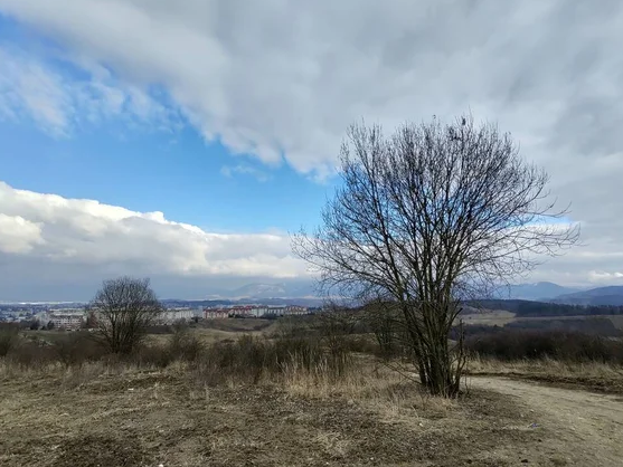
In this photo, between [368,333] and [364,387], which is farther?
[368,333]

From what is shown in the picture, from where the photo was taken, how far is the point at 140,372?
17.1 metres

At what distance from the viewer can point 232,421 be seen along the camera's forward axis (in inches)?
300

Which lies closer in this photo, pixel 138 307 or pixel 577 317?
pixel 138 307

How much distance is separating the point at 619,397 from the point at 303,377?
27.8 ft

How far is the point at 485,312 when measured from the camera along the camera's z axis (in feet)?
37.3

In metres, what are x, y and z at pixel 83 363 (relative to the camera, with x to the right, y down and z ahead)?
(-9.73, 5.56, 18.83)

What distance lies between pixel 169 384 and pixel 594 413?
10.6 meters

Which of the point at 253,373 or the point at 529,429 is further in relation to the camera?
the point at 253,373

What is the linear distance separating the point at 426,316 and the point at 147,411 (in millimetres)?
6362

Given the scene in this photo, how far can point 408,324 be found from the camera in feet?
34.7

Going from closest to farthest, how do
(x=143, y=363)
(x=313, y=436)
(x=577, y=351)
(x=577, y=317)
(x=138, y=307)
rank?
(x=313, y=436)
(x=143, y=363)
(x=577, y=351)
(x=138, y=307)
(x=577, y=317)

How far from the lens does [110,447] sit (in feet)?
20.6

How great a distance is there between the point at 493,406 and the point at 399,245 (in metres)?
4.03

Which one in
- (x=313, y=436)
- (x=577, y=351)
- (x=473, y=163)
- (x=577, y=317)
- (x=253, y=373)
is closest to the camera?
(x=313, y=436)

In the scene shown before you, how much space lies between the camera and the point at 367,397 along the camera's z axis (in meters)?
9.95

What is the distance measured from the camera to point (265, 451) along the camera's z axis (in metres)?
5.94

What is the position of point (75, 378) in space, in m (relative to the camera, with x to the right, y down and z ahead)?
(-7.67, 4.71, 14.36)

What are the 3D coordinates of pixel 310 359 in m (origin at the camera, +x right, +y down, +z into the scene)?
(-0.03, 3.98, 13.93)

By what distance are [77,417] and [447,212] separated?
8911mm

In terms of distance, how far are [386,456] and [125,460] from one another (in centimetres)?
338

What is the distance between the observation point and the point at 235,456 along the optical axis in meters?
5.76

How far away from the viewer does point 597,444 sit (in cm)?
659
